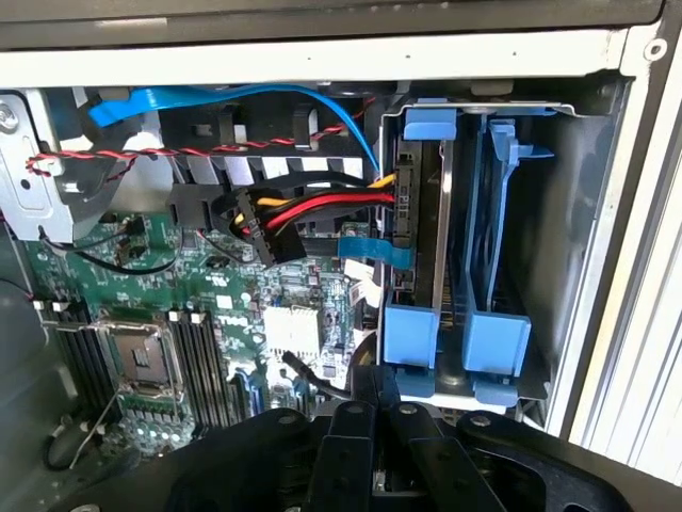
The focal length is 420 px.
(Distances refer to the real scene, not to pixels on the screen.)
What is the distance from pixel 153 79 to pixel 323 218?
0.070 m

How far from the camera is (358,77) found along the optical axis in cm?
11.9

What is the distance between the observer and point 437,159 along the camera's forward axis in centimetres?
14.3

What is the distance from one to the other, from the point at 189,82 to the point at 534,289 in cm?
16.7

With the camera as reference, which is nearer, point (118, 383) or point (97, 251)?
point (97, 251)

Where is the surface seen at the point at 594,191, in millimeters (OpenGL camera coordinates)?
(85, 23, -139)

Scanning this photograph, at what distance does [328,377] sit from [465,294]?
20.9 centimetres

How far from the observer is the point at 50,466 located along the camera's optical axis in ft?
1.344

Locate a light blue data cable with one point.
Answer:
[368, 249]

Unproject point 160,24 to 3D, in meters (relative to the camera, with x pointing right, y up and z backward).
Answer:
(-0.054, 0.071, -0.124)

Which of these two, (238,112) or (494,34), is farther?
(238,112)

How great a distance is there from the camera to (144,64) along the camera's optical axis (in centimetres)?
13.1

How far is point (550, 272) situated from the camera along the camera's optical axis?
0.174m

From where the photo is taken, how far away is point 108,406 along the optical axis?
41.1 cm

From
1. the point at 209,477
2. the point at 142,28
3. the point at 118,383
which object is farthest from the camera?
the point at 118,383

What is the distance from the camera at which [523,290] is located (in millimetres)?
209

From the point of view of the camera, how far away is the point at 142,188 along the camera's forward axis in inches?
13.12

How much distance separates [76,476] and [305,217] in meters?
0.474
